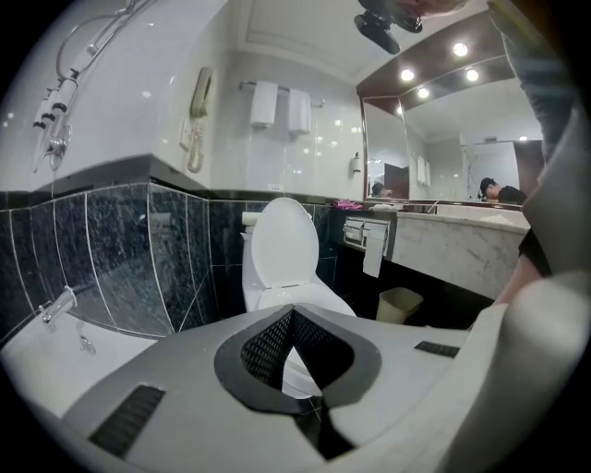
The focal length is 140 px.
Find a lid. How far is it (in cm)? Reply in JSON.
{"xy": [283, 236], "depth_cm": 71.1}
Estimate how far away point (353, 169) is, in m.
1.007
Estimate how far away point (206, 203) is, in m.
0.702
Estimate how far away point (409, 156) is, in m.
0.912
